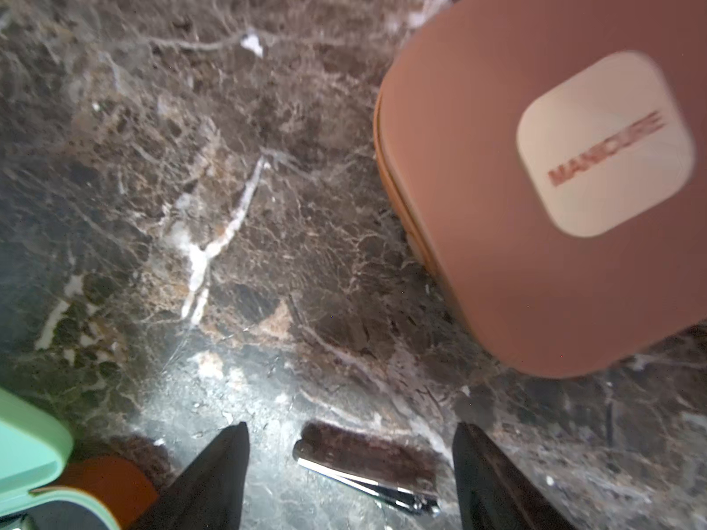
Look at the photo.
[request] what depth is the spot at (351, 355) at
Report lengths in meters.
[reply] about 0.120 meters
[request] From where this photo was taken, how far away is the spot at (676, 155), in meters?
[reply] about 0.083 meters
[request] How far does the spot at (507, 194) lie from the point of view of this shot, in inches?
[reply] about 3.4 inches
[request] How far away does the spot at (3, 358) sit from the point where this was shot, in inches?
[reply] about 5.1 inches
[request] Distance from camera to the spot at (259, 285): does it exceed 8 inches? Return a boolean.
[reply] false
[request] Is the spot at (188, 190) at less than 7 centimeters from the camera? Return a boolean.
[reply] false
